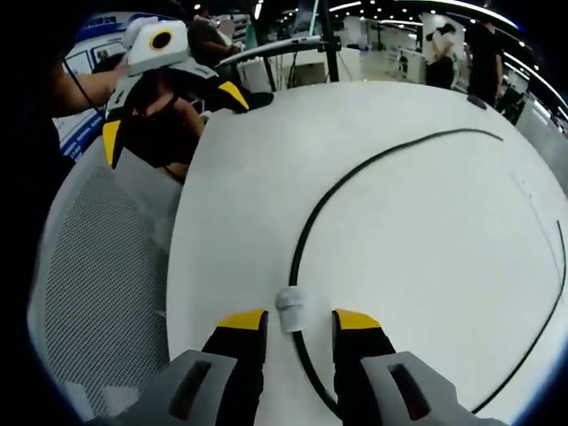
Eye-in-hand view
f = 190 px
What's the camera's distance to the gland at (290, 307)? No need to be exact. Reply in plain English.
I'd estimate 13 cm.

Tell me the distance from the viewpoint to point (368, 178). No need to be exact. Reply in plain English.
Depth: 20 cm.

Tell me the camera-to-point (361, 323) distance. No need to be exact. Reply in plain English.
Roughly 8 cm.

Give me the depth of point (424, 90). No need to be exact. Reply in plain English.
Point (424, 90) sits about 38 cm away.

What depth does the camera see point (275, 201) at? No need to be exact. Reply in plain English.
Roughly 20 cm.

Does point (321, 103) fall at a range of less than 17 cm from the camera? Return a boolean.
false

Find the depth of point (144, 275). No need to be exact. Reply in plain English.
About 17 cm.

